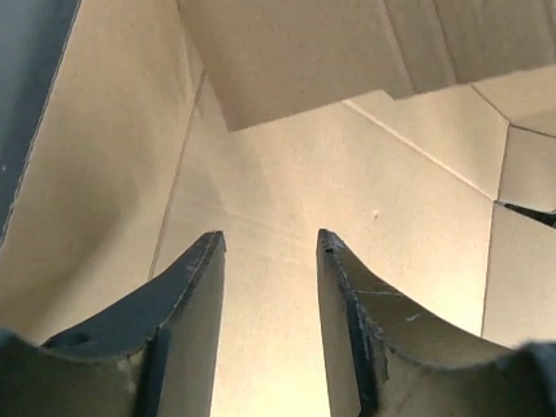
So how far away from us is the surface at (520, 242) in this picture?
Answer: 35.1 centimeters.
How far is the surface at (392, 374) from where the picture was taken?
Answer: 6.2 centimeters.
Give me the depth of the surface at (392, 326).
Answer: 8.2 centimeters.
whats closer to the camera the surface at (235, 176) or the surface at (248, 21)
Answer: The surface at (248, 21).
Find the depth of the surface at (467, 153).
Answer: 32.1 centimeters.
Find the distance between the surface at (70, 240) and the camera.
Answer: 14.3 centimeters.
